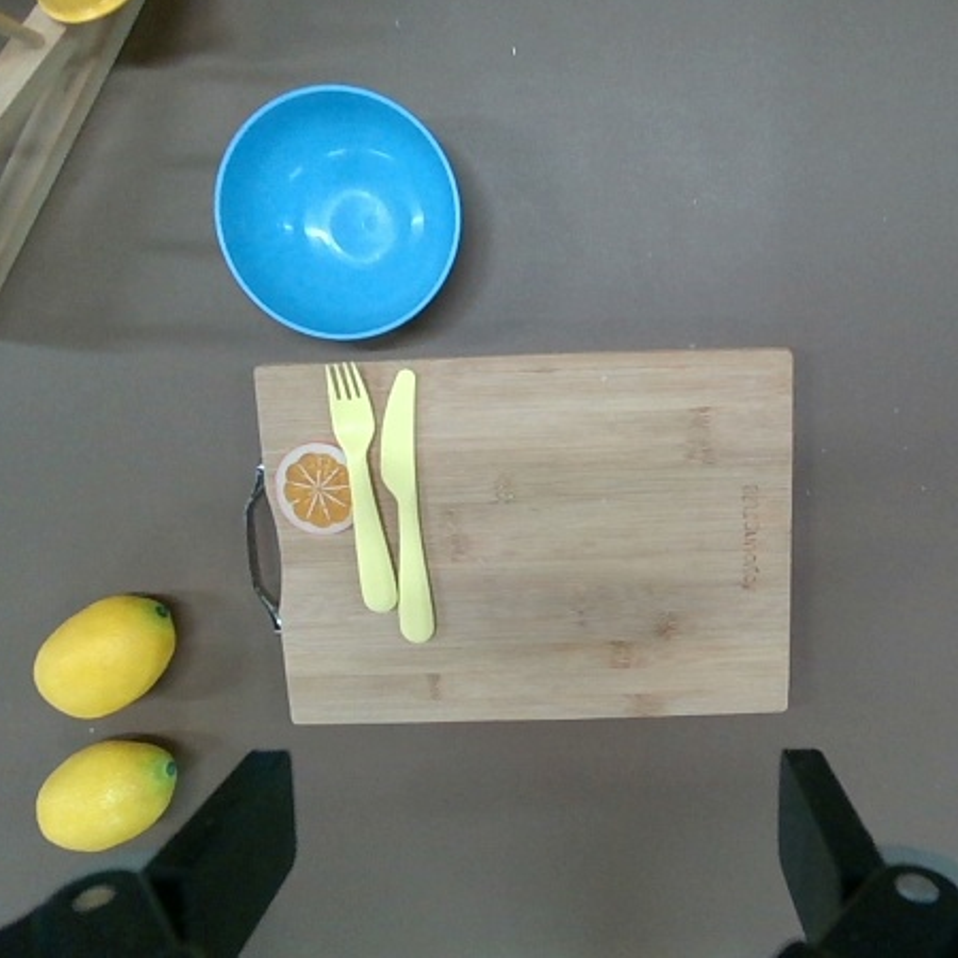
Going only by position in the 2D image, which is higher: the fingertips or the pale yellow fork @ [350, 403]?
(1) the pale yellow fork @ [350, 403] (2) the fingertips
1

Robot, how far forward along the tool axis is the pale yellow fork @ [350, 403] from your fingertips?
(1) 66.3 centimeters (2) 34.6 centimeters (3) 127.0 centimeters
2

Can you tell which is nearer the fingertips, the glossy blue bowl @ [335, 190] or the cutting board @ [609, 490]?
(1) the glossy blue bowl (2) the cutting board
2

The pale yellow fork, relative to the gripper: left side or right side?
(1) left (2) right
1

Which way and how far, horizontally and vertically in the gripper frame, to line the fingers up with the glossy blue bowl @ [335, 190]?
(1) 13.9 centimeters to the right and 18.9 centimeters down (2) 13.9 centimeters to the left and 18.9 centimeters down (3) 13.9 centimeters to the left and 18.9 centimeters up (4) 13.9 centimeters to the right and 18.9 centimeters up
3

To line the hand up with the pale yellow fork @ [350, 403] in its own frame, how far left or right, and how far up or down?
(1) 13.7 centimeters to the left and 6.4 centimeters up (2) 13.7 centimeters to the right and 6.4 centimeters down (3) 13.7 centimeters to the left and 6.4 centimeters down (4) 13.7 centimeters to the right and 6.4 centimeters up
1

